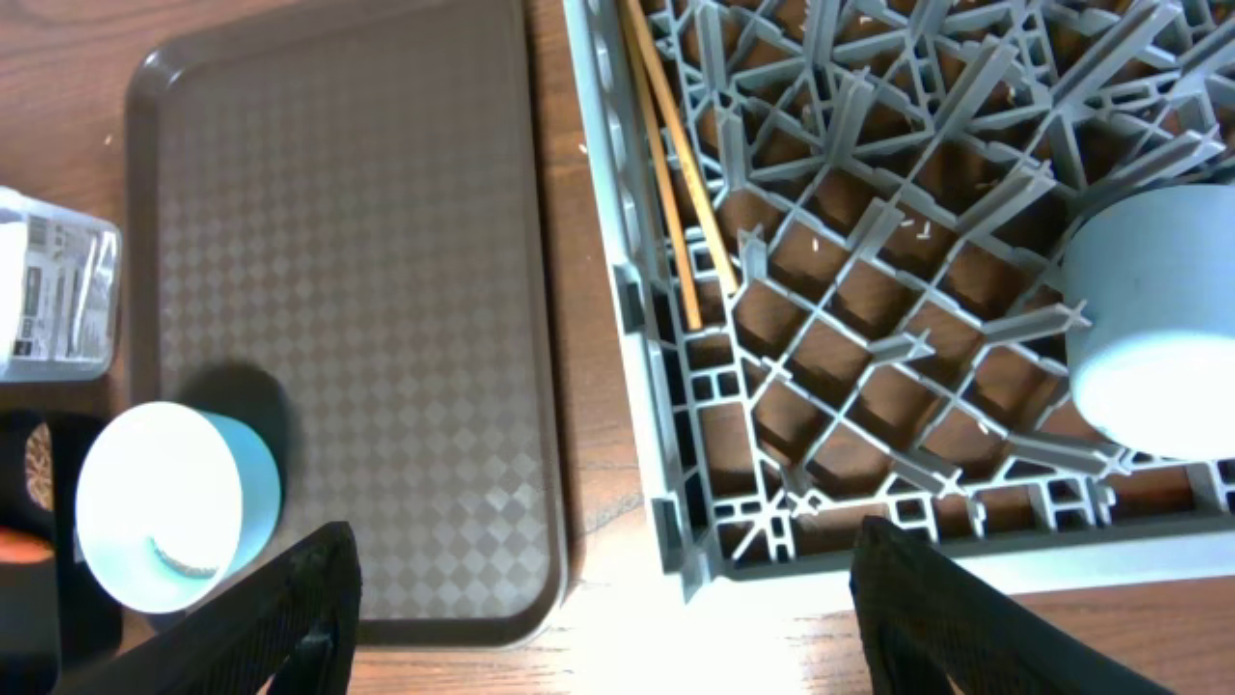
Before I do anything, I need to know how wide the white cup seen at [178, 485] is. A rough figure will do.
5 inches
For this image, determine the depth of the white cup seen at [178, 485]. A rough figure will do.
16 inches
